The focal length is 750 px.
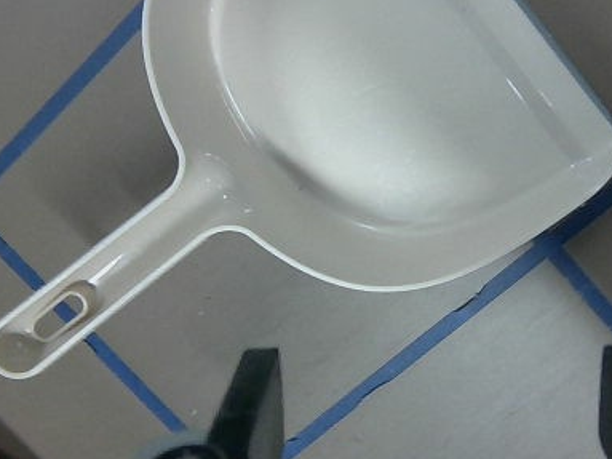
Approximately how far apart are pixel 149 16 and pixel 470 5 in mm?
152

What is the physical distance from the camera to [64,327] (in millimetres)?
372

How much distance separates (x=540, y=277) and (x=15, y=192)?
11.75 inches

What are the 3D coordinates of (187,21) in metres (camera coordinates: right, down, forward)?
(-0.058, -0.102, 0.371)

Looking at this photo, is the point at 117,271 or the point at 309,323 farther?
the point at 309,323

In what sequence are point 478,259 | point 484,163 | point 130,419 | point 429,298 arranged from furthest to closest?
point 130,419
point 429,298
point 484,163
point 478,259

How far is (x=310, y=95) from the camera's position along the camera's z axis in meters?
0.387

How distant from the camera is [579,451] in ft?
1.373

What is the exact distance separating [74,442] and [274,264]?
0.579 ft

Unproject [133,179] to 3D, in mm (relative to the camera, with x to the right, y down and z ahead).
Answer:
(-95, -28, 427)

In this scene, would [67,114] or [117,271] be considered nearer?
[117,271]

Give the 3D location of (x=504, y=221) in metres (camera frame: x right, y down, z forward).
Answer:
(0.099, -0.004, 0.367)

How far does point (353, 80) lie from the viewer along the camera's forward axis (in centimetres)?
38.0

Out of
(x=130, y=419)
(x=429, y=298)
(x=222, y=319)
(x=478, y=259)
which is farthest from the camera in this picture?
(x=130, y=419)

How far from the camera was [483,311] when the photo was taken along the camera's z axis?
1.335ft

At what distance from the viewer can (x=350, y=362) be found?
0.432m

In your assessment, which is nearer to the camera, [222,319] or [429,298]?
[429,298]

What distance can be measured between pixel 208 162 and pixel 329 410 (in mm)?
171

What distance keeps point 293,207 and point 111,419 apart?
0.622 ft

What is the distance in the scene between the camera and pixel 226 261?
1.413 feet

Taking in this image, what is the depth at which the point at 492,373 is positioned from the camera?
0.416 meters

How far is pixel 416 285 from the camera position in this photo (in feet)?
1.142

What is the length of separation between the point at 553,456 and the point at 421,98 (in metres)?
0.219
